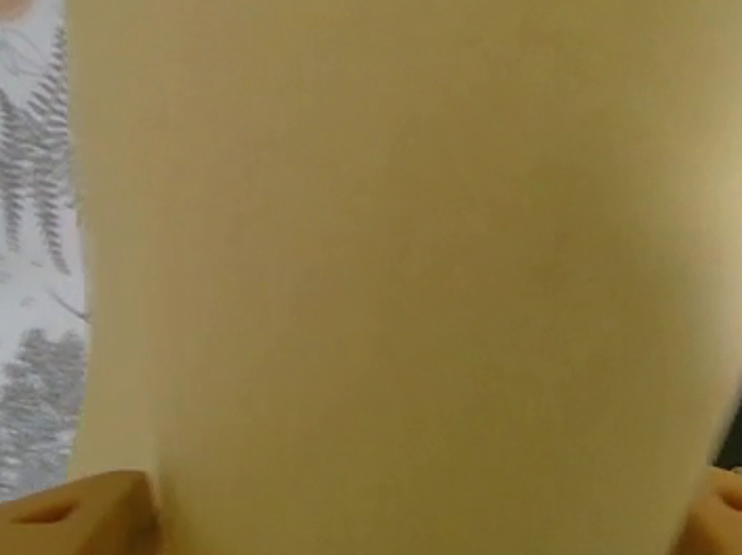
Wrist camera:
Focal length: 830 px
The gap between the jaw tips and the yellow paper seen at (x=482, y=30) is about 6.0 centimetres.
